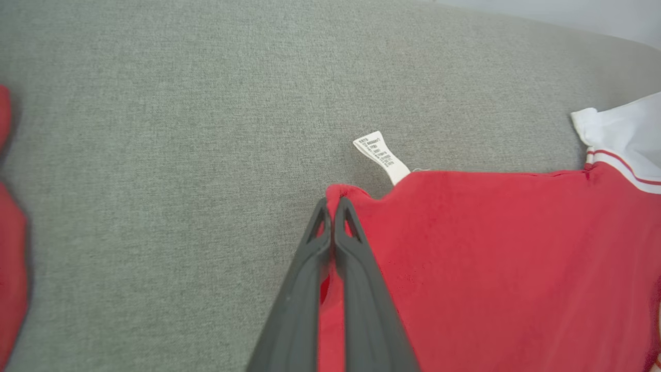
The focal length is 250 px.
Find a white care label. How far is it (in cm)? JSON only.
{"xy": [381, 157], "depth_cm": 15.9}
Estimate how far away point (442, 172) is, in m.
0.172
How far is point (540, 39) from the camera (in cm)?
26.3
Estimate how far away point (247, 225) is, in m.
0.139
